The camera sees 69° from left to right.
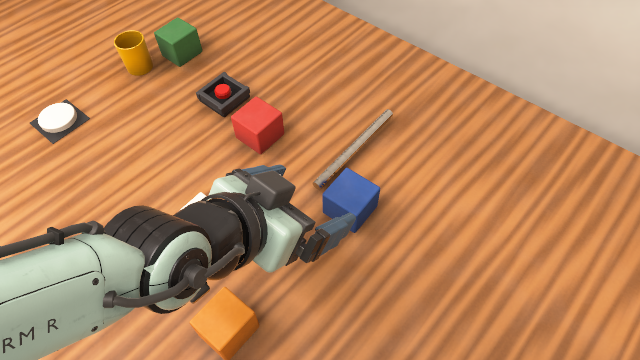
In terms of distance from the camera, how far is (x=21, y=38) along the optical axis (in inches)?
34.03

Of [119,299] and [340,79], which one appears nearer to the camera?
[119,299]

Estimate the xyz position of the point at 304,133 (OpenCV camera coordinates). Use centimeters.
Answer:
(-2.4, -7.2, 72.7)

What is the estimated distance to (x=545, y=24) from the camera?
115.3 centimetres

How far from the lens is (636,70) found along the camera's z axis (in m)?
1.083

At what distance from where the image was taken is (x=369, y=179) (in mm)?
676

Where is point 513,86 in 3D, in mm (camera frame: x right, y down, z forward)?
(552, -267, 1333)

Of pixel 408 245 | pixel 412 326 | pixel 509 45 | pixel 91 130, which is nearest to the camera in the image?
pixel 412 326

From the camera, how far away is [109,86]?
31.11 inches

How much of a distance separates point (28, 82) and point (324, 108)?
0.509 meters

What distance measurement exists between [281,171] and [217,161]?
0.181 m

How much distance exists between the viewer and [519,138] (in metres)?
0.716

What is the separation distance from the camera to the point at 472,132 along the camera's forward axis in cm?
72.4

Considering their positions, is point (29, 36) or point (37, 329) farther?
point (29, 36)

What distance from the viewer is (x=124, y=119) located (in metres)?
0.747

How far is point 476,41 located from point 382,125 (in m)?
0.748

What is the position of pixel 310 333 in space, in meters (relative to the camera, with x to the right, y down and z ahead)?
(-0.011, 0.181, 0.552)

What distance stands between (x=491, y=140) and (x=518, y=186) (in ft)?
0.286

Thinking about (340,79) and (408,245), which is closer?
(408,245)

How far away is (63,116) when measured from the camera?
0.733 m

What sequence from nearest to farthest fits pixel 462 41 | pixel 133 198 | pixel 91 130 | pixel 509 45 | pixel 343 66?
pixel 133 198
pixel 91 130
pixel 343 66
pixel 509 45
pixel 462 41

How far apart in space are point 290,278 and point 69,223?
0.317 m

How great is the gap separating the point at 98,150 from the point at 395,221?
0.458 metres
